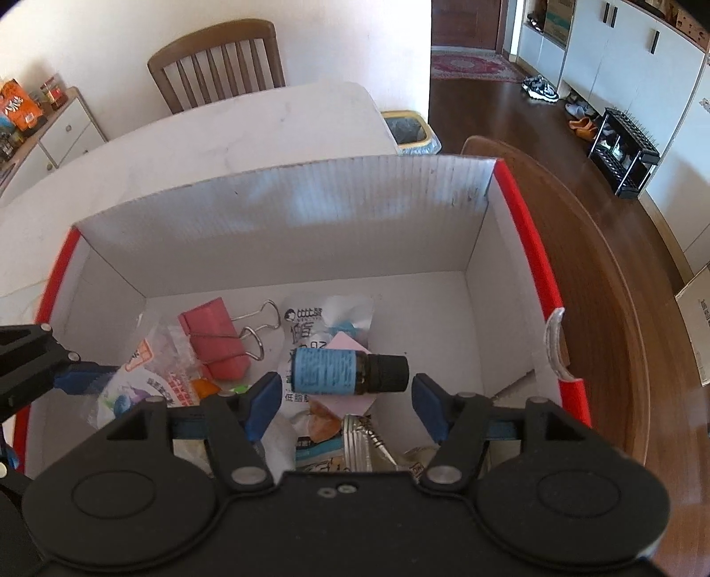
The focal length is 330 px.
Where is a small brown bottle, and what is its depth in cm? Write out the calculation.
Location: (319, 371)
Endpoints: (349, 394), (351, 350)
Size in pixels = √((351 − 349)² + (394 − 350)²) = 44 px
Physical size ≈ 2.1 cm
Distance = focal length × physical size / size in pixels = 330 × 2.1 / 44 = 15.8 cm
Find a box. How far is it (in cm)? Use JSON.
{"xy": [437, 237], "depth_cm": 20.0}
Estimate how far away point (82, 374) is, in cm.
12.8
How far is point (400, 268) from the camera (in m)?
0.232
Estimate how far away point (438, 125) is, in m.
1.535
